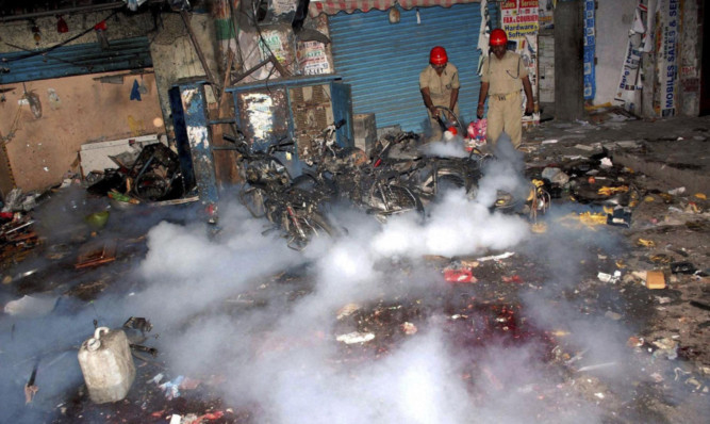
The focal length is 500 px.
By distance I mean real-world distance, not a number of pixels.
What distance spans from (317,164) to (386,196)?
1087 mm

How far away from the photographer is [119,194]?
9.20 meters

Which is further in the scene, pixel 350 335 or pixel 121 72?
pixel 121 72

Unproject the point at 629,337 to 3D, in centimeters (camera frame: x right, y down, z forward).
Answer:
(203, 93, 370)

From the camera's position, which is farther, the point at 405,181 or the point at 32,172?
the point at 32,172

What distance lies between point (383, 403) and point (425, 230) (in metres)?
2.76

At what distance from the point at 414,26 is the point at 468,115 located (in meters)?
2.42

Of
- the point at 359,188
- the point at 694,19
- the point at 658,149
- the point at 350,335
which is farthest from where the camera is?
the point at 694,19

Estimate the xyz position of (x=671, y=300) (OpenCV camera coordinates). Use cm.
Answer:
(259, 73, 410)

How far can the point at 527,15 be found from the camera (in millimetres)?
11117

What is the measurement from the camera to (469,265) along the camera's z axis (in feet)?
17.0

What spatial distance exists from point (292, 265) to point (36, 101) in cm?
881

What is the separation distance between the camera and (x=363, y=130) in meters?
10.4

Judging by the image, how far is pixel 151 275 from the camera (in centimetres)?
588

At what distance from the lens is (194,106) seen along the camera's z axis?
8.14m

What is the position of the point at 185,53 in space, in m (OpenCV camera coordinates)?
(-3.76, -3.51, 11.09)

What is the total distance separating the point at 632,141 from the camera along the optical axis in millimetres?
8984

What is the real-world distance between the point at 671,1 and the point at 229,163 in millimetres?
9953

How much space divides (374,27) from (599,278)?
8070 mm

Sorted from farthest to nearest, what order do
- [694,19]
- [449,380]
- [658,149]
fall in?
[694,19], [658,149], [449,380]

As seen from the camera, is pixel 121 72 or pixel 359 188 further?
pixel 121 72

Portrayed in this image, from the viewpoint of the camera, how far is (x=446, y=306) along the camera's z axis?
4465mm

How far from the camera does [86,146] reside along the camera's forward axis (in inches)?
437
